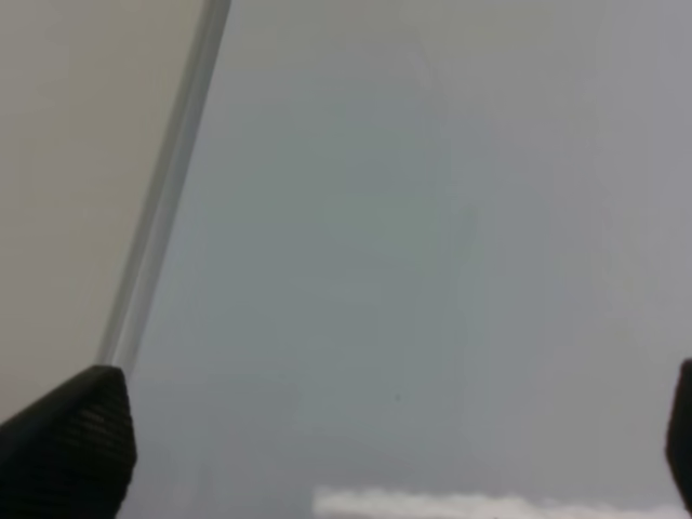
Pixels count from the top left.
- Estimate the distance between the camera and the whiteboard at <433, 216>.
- about 15.7 inches
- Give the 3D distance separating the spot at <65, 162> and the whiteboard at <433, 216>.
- about 9.6 inches
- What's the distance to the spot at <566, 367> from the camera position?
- about 14.2 inches
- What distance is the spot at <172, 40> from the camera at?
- about 18.6 inches
